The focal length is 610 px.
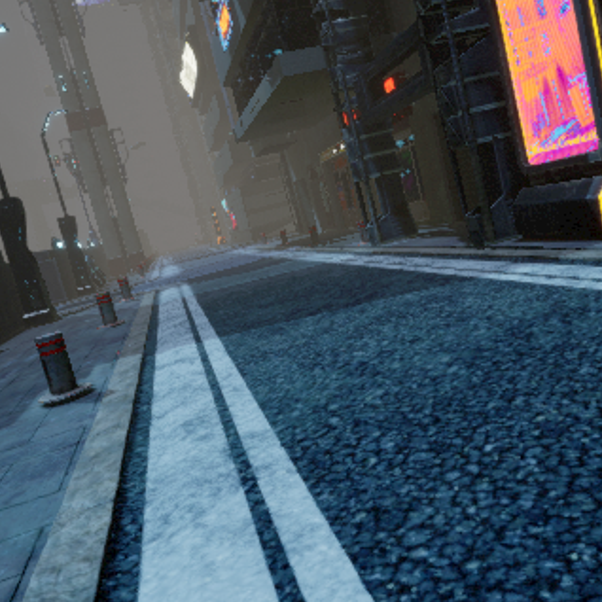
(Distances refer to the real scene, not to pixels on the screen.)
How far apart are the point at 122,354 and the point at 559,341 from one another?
16.8ft

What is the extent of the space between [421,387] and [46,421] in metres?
3.17

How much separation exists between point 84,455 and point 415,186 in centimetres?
1378

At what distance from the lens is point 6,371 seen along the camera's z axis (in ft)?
27.5

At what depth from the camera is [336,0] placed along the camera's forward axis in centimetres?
1208

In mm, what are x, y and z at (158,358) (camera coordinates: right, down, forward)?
(-1526, 612, 6659)

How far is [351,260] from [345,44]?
14.8 ft

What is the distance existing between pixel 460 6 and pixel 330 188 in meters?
14.2

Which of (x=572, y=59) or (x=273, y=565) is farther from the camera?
(x=572, y=59)

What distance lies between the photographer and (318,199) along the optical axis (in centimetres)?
2538

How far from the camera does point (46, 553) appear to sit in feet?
8.54

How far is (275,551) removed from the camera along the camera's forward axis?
2.17 metres

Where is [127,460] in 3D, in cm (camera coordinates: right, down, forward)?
(-99, 92, 360)

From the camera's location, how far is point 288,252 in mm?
18800

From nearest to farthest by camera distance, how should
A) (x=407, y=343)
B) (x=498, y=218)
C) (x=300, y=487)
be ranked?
(x=300, y=487), (x=407, y=343), (x=498, y=218)

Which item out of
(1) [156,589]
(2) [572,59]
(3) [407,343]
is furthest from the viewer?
(2) [572,59]

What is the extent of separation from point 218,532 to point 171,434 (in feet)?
4.99

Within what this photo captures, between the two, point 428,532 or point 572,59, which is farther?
point 572,59

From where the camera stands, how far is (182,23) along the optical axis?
44.6 metres

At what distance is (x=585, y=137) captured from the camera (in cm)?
902

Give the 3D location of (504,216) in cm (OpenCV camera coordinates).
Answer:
(287, -119, 831)

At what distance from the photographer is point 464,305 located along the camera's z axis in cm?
524

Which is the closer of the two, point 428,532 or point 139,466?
point 428,532
